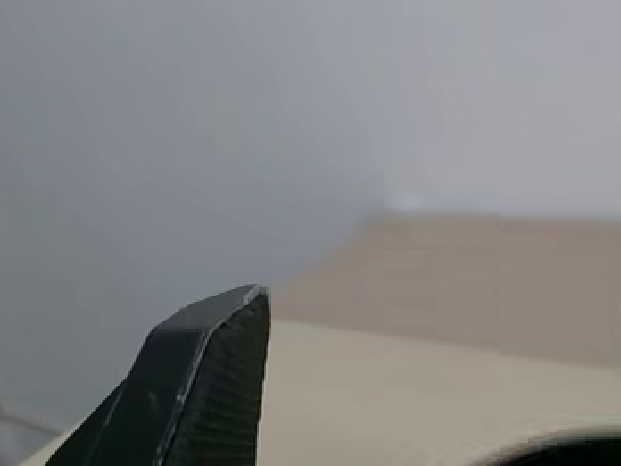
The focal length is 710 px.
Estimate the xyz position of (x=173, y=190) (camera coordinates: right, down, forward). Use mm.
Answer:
(-149, -47, 805)

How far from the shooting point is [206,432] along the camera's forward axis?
71 millimetres

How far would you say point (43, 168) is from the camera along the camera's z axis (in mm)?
887

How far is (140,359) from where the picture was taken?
0.245 ft

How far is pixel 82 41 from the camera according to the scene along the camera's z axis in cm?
79.7

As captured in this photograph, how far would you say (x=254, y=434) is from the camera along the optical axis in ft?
0.293

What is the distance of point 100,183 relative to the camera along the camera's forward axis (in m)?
0.850

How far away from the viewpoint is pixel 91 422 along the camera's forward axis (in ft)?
0.225

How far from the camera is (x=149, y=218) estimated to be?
2.746ft

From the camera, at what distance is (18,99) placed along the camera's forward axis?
0.863 metres
